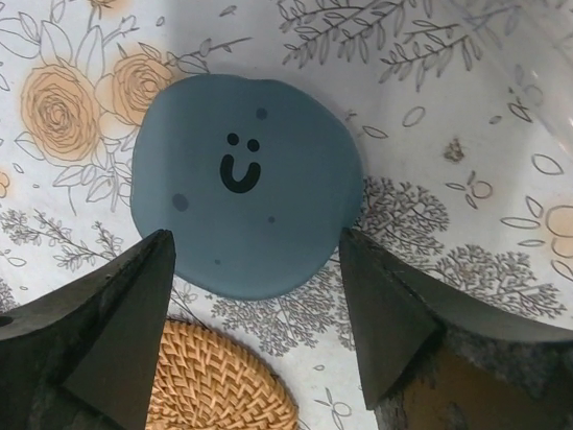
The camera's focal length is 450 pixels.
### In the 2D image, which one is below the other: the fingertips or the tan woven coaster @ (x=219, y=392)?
the tan woven coaster @ (x=219, y=392)

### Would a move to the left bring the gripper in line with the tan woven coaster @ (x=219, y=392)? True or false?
true

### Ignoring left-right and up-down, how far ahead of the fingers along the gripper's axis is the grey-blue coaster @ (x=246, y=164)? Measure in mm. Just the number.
19

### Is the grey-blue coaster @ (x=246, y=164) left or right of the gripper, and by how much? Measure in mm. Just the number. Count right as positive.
-3

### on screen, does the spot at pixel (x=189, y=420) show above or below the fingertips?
below

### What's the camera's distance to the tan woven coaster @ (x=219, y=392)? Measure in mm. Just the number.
185

